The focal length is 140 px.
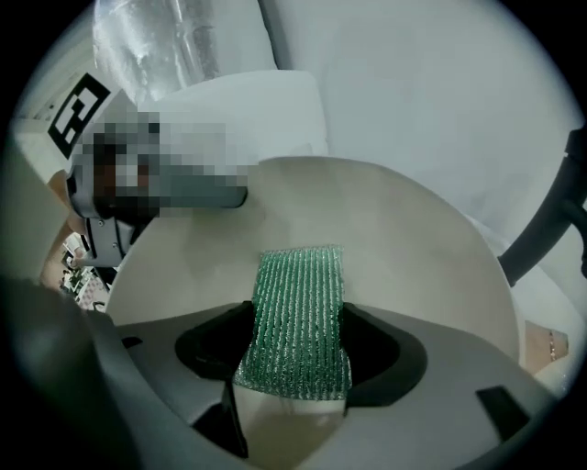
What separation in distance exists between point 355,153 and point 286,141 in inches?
5.78

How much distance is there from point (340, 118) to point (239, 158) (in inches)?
8.80

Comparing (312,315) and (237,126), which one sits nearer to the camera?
(312,315)

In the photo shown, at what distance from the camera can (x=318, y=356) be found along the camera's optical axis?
0.224 feet

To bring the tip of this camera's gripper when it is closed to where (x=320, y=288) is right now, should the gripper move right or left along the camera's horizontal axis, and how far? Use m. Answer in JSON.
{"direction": "right", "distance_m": 0.026}

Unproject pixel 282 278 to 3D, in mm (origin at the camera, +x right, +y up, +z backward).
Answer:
(-11, -35, -107)

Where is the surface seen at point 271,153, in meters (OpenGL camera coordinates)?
(-0.046, 0.152, -0.237)

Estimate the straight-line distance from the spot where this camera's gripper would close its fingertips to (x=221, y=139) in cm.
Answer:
24.1

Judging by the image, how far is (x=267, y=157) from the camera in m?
0.237

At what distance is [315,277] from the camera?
103 mm

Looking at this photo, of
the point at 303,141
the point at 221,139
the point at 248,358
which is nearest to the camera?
the point at 248,358

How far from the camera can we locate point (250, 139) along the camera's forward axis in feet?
0.669

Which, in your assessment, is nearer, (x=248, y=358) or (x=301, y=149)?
(x=248, y=358)

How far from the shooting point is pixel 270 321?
3.49 inches

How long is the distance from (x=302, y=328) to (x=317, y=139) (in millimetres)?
343

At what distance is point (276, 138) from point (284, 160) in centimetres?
14.0

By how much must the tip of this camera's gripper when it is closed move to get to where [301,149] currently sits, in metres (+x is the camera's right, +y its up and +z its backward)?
(0.020, 0.235, -0.161)

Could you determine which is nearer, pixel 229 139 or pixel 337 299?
pixel 337 299

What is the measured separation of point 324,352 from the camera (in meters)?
0.069

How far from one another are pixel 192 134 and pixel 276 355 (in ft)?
0.906

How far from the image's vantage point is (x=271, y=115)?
0.658 feet

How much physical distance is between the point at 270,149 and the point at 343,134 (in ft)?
0.534

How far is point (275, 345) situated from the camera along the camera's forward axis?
77 mm

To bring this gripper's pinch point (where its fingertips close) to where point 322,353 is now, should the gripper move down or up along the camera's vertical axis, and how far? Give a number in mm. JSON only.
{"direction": "down", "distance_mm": 20}

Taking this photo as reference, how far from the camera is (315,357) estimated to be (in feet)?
0.223

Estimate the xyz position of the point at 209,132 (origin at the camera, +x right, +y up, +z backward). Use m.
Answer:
(-0.130, 0.155, -0.162)

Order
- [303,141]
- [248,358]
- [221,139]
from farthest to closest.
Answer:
[303,141]
[221,139]
[248,358]
